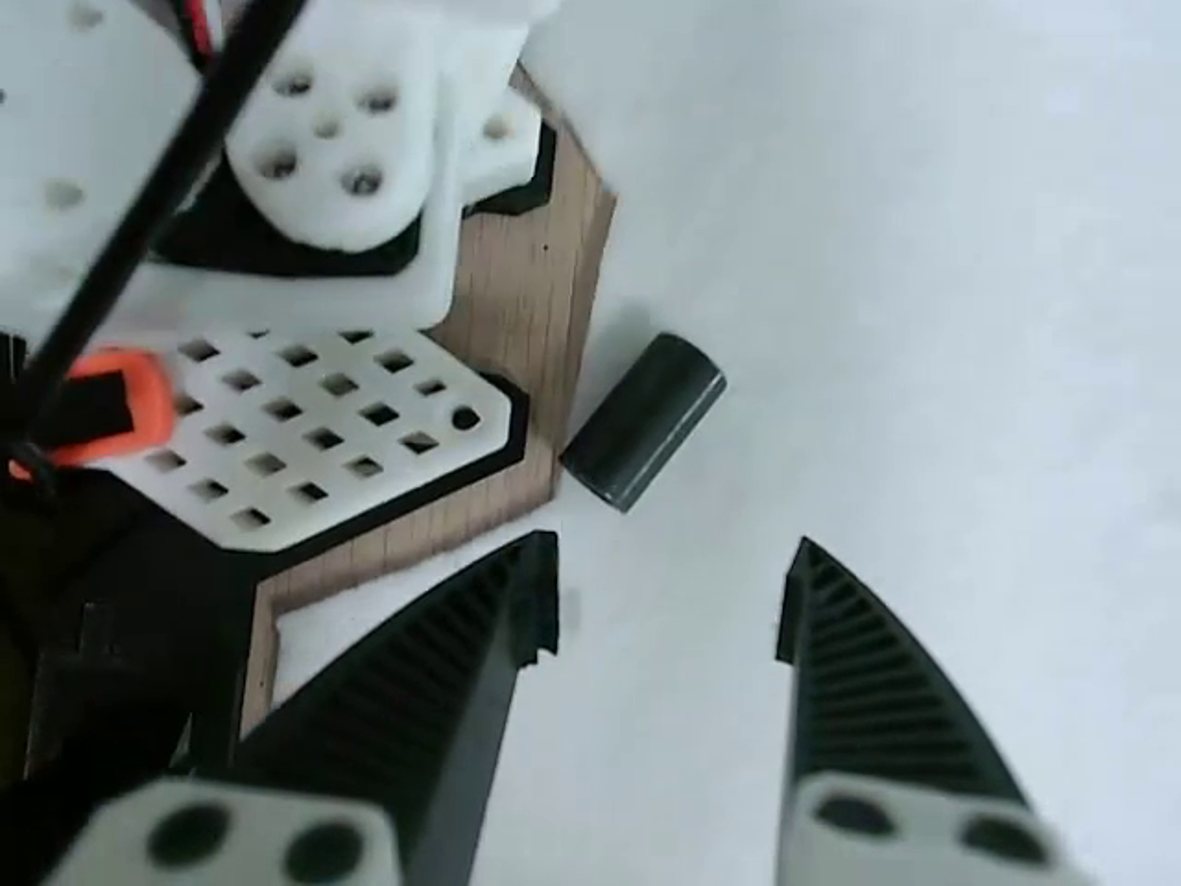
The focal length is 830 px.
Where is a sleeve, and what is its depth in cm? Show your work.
Location: (643, 421)
Edges: (589, 488), (698, 351)
Span in pixels = sqrt((698 - 589)^2 + (488 - 351)^2) = 175 px
Real span ≈ 3.5 cm
Depth = focal length * real span / span in pixels = 830 * 3.5 / 175 = 16.6 cm
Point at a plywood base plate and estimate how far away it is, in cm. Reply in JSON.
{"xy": [545, 298], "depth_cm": 17.7}
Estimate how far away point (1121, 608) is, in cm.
19.1
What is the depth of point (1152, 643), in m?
0.192
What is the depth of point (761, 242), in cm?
18.3
